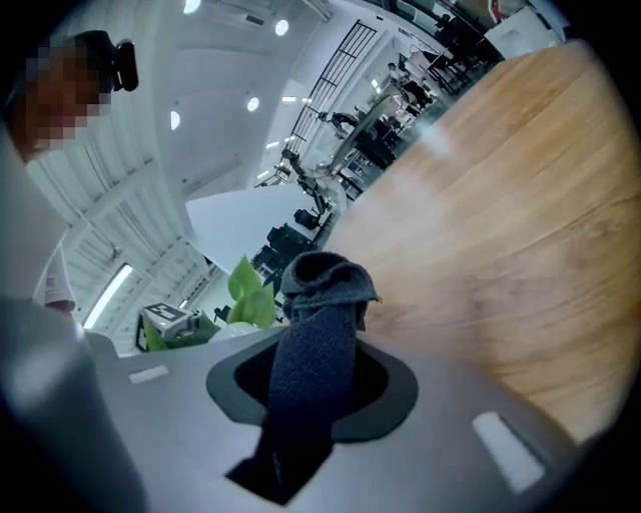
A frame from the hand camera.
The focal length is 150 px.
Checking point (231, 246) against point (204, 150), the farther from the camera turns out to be point (204, 150).
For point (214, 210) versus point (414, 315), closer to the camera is point (414, 315).
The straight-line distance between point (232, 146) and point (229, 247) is 19.0 ft.
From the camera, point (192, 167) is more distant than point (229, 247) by 5.0 ft.
